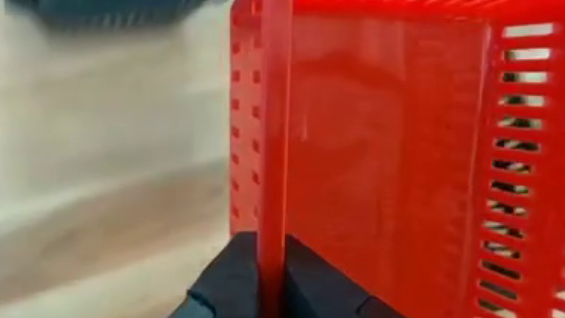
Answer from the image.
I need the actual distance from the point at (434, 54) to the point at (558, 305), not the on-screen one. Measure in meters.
Close to 0.099 meters.

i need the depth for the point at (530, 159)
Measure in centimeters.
About 18.8 centimeters.

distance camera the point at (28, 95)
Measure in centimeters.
The point at (28, 95) sits about 27.2 centimeters away.

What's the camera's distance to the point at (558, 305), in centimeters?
Estimated at 17.8 centimeters.

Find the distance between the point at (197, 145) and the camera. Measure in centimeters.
About 30.5 centimeters from the camera.

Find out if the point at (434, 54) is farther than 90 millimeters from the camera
yes

